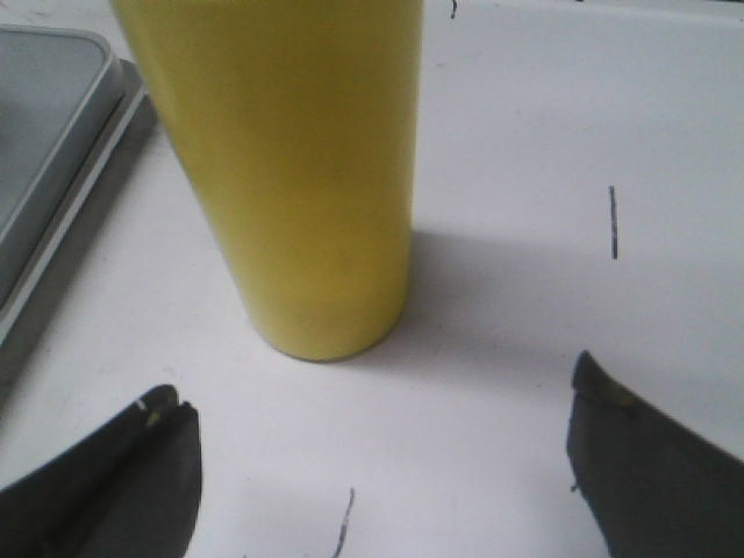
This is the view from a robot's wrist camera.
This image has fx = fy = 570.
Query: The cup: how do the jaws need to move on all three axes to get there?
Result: 19 millimetres to the left, 62 millimetres up and 15 millimetres forward
